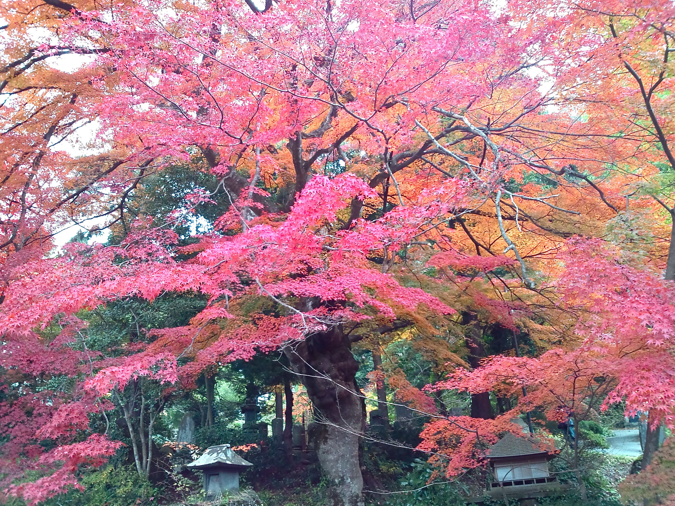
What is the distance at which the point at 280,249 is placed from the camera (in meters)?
6.53

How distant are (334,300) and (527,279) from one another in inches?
167

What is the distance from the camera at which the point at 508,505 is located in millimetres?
6491

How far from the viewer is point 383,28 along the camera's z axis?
702cm

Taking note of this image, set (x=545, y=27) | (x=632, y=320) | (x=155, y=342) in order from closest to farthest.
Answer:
(x=632, y=320)
(x=545, y=27)
(x=155, y=342)

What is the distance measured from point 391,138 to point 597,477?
23.2 ft

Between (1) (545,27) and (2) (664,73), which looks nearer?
(2) (664,73)

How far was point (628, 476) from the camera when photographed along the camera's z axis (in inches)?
222

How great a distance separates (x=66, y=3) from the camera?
7902 mm

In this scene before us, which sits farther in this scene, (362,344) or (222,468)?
(362,344)

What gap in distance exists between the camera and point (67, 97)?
8406mm

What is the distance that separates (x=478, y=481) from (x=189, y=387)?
6.31 m

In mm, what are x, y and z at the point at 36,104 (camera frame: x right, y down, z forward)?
(-5491, -2702, 8378)

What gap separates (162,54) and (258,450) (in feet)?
32.5

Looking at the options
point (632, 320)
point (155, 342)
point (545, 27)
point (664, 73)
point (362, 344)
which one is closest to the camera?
point (632, 320)

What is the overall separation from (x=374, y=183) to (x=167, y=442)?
7533 millimetres

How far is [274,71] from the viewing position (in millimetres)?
7331

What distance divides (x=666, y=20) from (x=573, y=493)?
7.02 m

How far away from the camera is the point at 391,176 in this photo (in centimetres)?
689

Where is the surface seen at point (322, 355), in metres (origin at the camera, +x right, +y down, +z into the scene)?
(-0.30, 2.02, 9.03)

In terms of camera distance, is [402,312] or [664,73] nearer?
[664,73]

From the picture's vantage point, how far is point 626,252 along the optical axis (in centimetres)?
498

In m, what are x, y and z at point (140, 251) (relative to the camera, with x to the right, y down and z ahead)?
(-3.37, -0.02, 7.82)
